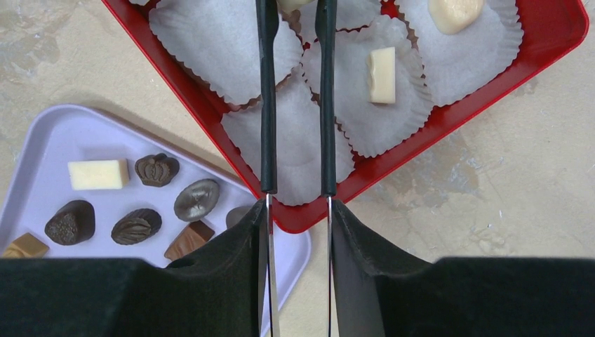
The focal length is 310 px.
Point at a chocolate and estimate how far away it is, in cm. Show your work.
Position in the image: (71, 225)
Opposite edges: (59, 210), (88, 239)
Size in the image = √((88 − 59)² + (239 − 210)²) = 41 px
Actual size ≈ 3.0 cm
Distance from the camera = focal length × actual size ÷ size in the image = 310 × 3.0 ÷ 41 = 22.7 cm
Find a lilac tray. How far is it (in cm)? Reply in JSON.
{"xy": [75, 133], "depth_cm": 22.2}
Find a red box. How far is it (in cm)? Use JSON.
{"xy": [554, 20], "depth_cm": 17.1}
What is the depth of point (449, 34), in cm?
20.6
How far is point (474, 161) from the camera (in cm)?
23.5
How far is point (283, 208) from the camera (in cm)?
21.0
